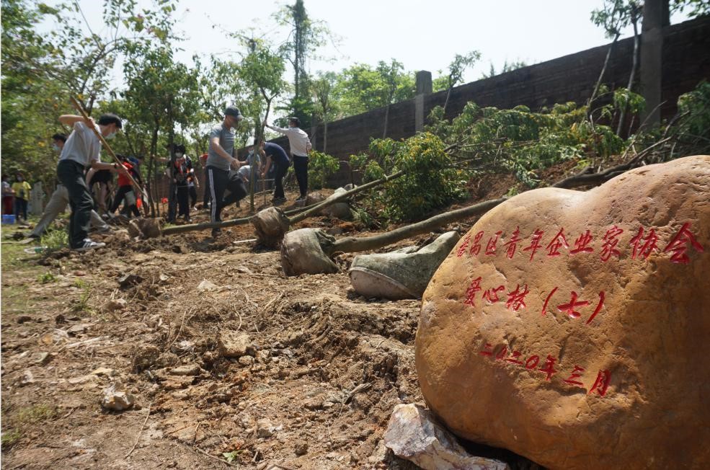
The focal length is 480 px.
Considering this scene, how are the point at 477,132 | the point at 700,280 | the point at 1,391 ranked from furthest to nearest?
the point at 477,132, the point at 1,391, the point at 700,280

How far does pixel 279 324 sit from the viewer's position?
306 cm

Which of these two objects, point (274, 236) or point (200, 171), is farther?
point (200, 171)

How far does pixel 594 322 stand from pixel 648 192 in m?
0.42

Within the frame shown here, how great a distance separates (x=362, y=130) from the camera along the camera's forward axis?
10.9m

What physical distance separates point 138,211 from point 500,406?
28.0ft

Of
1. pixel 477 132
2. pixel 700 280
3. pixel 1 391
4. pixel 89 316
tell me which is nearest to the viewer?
pixel 700 280

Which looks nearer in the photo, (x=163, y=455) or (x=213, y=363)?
(x=163, y=455)

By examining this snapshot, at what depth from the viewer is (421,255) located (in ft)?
10.6

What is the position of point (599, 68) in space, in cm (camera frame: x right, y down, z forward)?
(334, -227, 659)

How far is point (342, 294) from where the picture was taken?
338 cm

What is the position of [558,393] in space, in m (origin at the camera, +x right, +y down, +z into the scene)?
(0.59, 0.46, 1.40)

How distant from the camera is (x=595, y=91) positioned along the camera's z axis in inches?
254

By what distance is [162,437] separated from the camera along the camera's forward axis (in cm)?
210

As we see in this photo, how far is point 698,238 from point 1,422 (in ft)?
9.31

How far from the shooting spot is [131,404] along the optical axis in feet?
7.60

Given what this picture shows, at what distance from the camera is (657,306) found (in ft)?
4.34

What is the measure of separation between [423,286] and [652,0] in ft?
17.9

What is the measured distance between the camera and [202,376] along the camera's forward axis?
2600mm

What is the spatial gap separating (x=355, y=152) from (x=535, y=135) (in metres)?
5.48

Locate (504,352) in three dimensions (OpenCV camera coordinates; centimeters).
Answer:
(48, 38, 155)

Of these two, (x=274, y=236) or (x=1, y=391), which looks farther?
(x=274, y=236)

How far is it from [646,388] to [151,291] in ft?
11.8
